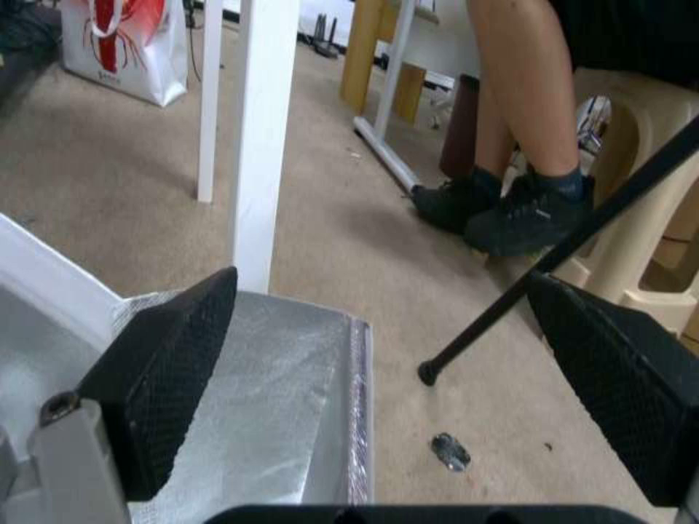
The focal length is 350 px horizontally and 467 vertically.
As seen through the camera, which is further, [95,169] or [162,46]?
[162,46]

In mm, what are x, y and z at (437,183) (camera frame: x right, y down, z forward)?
(325, -229, 1340)

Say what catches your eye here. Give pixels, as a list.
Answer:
- black rod [553, 255]

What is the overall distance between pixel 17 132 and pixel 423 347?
91.3 cm

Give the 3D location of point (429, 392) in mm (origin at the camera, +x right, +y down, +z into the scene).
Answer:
(121, 149, 549)

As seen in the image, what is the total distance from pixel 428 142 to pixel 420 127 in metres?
0.193

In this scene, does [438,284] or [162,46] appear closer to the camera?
[438,284]

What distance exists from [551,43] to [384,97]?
747mm

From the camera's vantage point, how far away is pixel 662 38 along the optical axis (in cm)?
54.3

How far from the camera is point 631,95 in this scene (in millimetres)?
650

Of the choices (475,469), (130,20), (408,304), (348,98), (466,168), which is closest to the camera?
(475,469)

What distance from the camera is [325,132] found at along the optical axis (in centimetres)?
135.6

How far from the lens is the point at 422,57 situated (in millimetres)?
1304

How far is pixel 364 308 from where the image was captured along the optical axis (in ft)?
2.147

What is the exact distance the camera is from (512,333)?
0.724 meters

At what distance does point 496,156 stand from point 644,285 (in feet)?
1.388

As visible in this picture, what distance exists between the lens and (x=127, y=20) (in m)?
0.968

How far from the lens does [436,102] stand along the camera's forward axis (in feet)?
7.092
